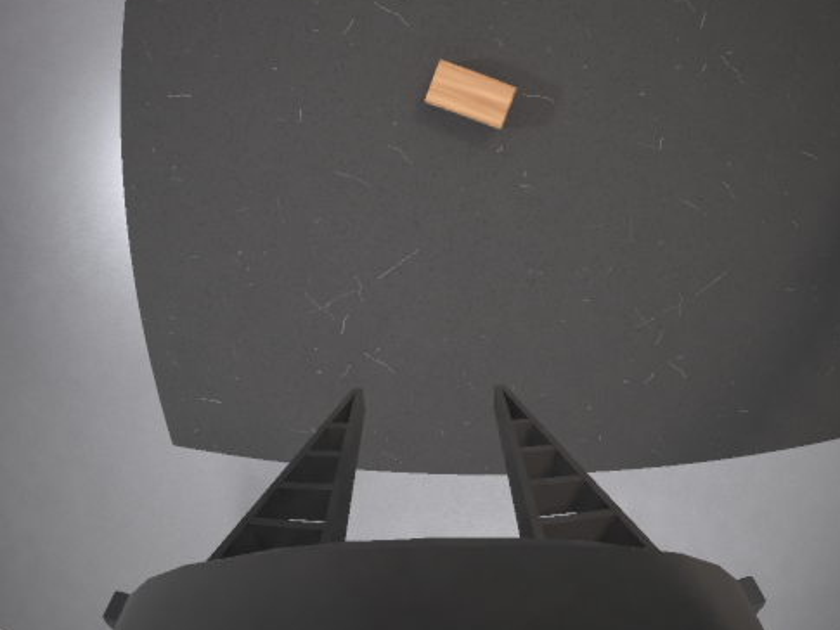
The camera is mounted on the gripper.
the block left-right offset from the fingertips (mm; use signs: + is left): -22
the surface at (x=762, y=96) alignment move from the tool axis (mm; positive means left and down): (-216, -102)
the surface at (x=549, y=73) side relative to gripper (left/right): right
